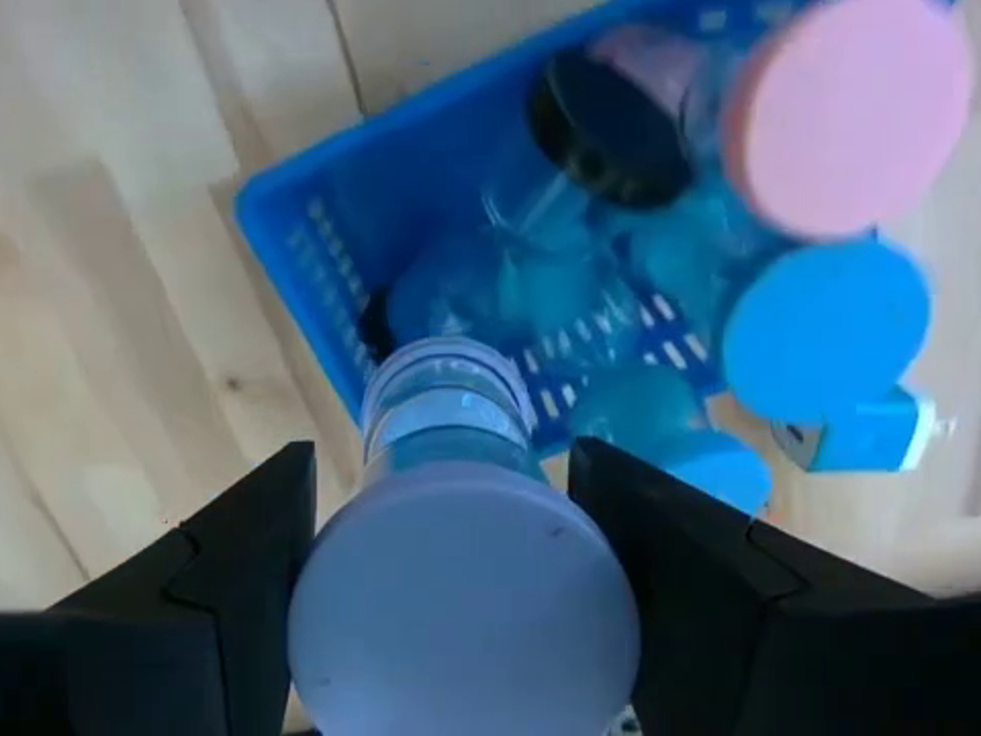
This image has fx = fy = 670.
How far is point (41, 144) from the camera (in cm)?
22.0
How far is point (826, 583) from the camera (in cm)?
6.0
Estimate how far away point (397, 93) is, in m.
0.21
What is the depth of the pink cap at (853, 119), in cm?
12.0
